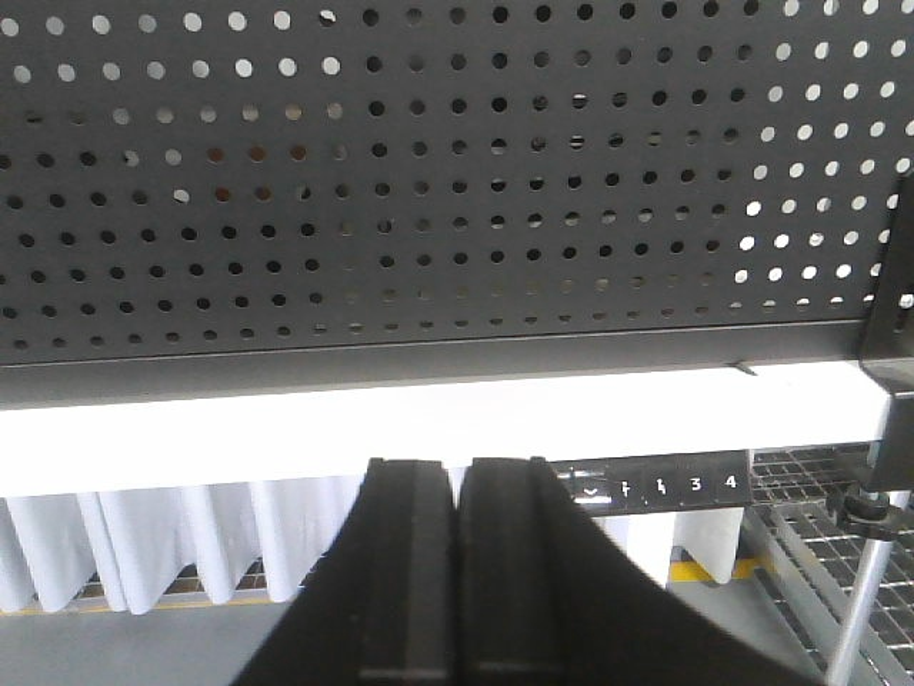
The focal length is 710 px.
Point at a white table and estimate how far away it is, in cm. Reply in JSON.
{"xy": [214, 422], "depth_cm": 31.9}
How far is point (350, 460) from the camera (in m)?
0.32
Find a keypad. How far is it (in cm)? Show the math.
Pixel: (659, 485)
Opposite edges: (648, 456), (652, 513)
Apparent size = sqrt((652 - 648)^2 + (513 - 456)^2) = 57 px
Actual size ≈ 2.6 cm
Distance from the camera = focal length * actual size / apparent size = 710 * 2.6 / 57 = 32.4 cm
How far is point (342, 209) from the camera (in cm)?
29.0
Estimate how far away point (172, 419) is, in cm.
31.9
